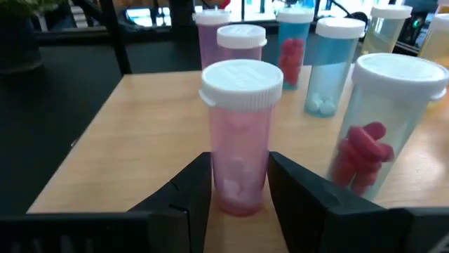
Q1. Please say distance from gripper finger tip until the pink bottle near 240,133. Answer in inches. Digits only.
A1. 1.5

